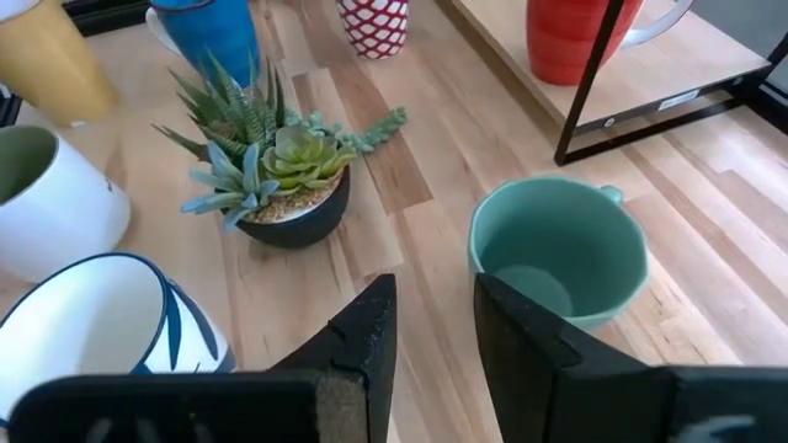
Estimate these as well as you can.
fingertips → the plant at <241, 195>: 187 millimeters
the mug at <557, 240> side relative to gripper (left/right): right
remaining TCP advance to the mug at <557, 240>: 143 millimeters
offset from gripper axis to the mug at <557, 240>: right 90 millimeters, down 47 millimeters
